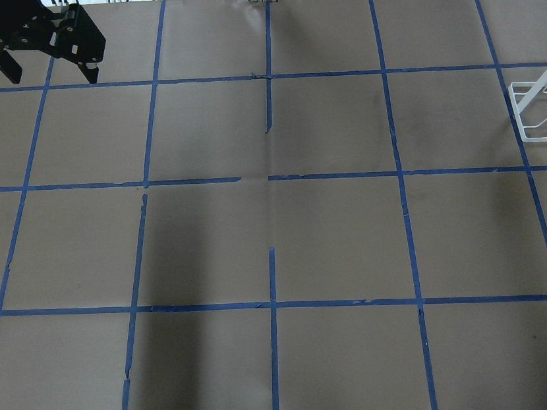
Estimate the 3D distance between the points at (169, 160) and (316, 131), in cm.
29.9
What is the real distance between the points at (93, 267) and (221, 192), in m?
0.268
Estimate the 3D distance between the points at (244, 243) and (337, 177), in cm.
21.6
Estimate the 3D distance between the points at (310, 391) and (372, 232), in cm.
28.9
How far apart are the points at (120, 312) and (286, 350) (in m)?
0.291
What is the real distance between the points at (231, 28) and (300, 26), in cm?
15.5
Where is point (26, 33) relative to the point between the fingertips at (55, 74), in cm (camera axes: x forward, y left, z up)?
-9.2, -1.2, 1.8
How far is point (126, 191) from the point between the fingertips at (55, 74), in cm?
38.5
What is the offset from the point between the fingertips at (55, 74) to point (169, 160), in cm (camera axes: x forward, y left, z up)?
37.3, -5.8, -7.9
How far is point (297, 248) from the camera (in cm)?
82.7
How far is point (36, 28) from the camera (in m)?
0.443
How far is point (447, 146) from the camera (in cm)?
89.4
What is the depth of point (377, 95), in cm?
94.7
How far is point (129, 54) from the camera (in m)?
1.034
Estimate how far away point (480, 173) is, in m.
0.863
